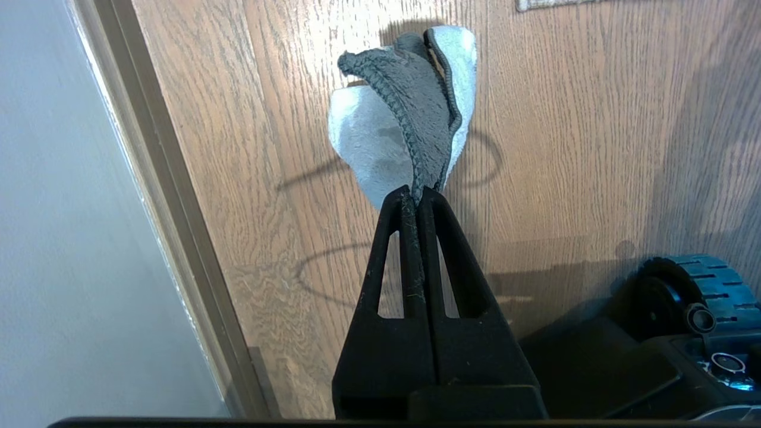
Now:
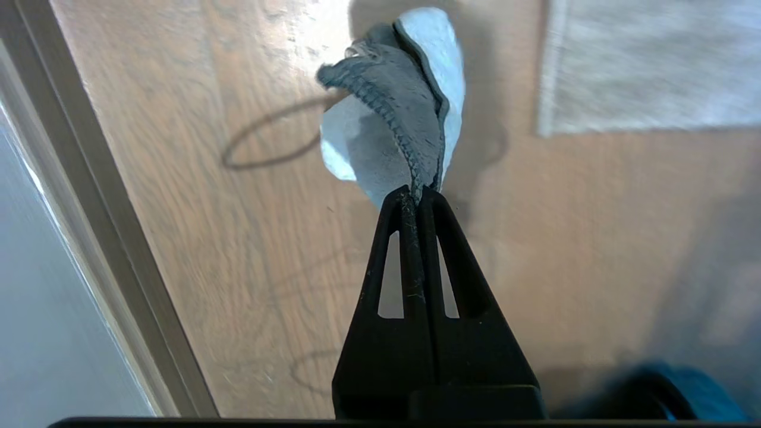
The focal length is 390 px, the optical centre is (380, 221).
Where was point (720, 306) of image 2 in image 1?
[714, 191]
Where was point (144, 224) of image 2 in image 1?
[173, 118]
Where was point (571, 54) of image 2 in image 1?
out of view
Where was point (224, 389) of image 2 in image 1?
[244, 297]
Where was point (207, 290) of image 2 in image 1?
[229, 187]
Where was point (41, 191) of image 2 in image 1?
[91, 58]
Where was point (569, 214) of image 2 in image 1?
[556, 94]
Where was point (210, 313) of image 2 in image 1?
[231, 212]
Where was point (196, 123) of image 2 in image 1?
[218, 16]
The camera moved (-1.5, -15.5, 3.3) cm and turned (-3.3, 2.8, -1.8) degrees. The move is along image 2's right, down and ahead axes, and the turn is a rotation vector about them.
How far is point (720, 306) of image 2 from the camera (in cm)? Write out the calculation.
Same point in image 1: (714, 191)
Lens distortion: small
Corrected for the turn = (714, 191) rotated by (3.3, -2.8, 1.8) degrees = (685, 180)
Parallax in y = 180 - 306 = -126 px
Pixels from centre = 180 - 221 = -41 px
Depth = (focal length · move down - pixels from centre · move ahead) / parallax = (390 · (-15.5) - (-41) · 3.3) / (-126) = (-6045 - (-135.3)) / (-126) = -5909.7 / (-126) = 46.9 cm
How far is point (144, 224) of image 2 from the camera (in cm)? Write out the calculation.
Same point in image 1: (173, 118)
Lens distortion: small
Corrected for the turn = (173, 118) rotated by (3.3, -2.8, 1.8) degrees = (148, 83)
Parallax in y = 83 - 224 = -141 px
Pixels from centre = 83 - 221 = -138 px
Depth = (focal length · move down - pixels from centre · move ahead) / parallax = (390 · (-15.5) - (-138) · 3.3) / (-141) = (-6045 - (-455.4)) / (-141) = -5589.6 / (-141) = 39.6 cm
